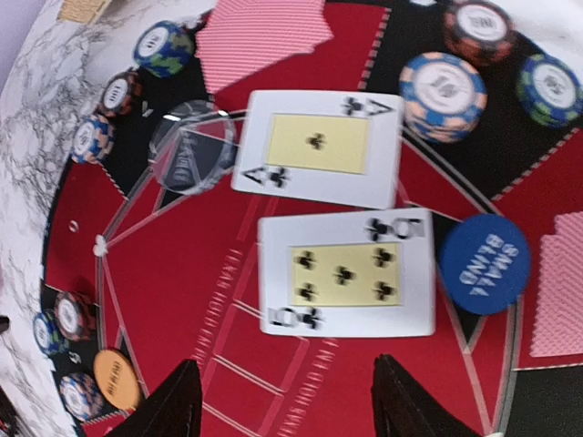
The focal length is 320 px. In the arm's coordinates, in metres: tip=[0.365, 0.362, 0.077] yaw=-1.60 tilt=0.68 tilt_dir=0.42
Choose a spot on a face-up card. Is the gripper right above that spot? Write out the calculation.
Face-up card: at (322, 146)
Spot straight below the gripper: (326, 334)
Offset right in the image ≈ 0.001 m
Offset up in the image ≈ 0.098 m
Image right, in the arm's axes = (cos(yaw), sin(yaw)) = (cos(-1.60), sin(-1.60)) = (-0.029, -1.000)
Image up, in the arm's axes = (-sin(yaw), cos(yaw)) = (1.000, -0.029)
Move = offset right · image right + offset up · image up = 0.001 · (-0.029, -1.000) + 0.098 · (1.000, -0.029) = (0.098, -0.004) m
Goal = tip + move = (0.365, 0.362) + (0.098, -0.004) = (0.463, 0.358) m
Distance to move = √(0.098² + (-0.004)²) = 0.098 m
Lined up (within 0.02 m)? 0.098 ≥ 0.02, so no
